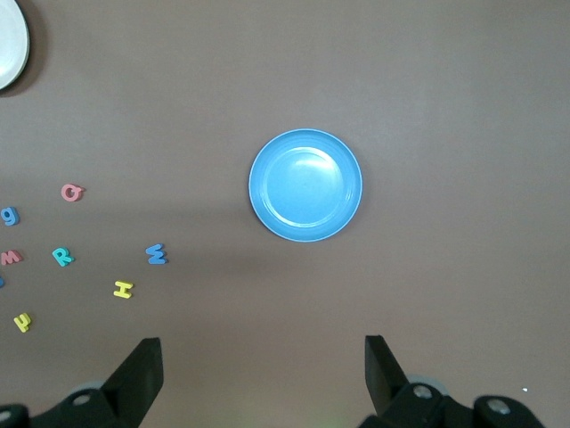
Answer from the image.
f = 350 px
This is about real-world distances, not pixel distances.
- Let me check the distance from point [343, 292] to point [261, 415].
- ~30.8 cm
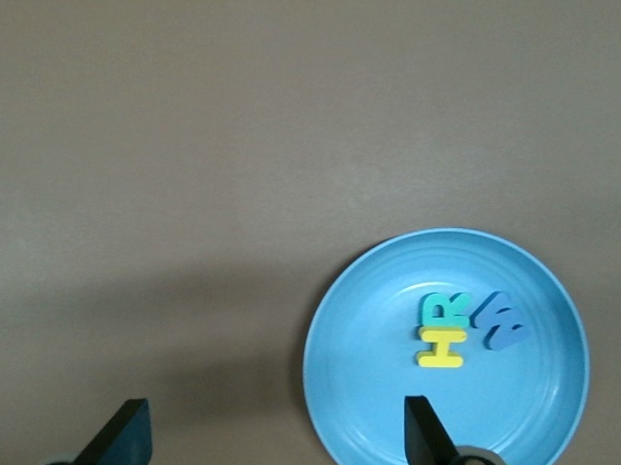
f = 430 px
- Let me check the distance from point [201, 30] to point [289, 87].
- ~7.8 cm
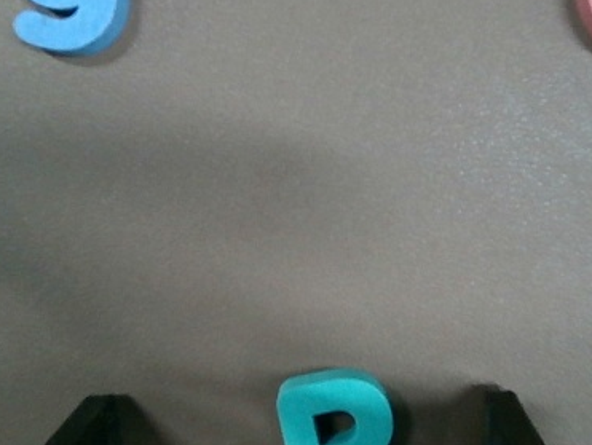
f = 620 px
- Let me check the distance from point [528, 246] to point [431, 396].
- ~4.3 cm
